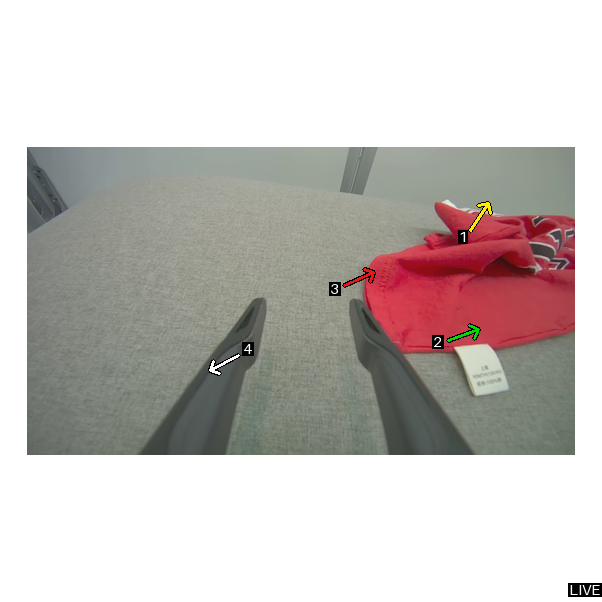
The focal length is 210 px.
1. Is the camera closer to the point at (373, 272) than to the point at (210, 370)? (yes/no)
no
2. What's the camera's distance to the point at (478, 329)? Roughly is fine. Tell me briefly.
It's 15 centimetres away.
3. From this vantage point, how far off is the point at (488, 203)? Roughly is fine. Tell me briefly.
About 62 centimetres.
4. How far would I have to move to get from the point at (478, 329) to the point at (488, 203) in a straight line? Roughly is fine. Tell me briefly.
The distance is about 72 centimetres.
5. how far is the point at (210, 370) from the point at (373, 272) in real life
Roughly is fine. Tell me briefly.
15 centimetres
